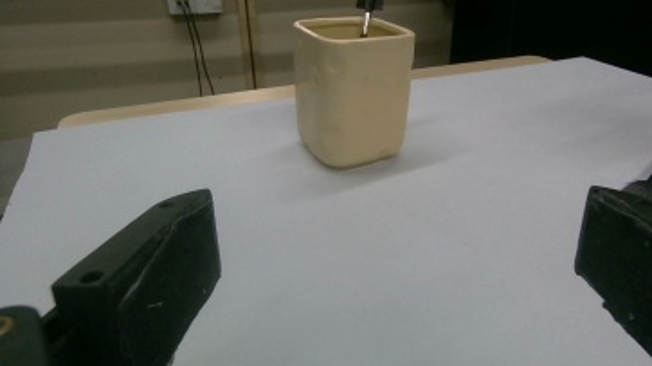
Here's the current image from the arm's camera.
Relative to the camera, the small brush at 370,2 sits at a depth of 34.6 centimetres.
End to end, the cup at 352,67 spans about 13.3 centimetres.
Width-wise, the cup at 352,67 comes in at 9.4 centimetres.
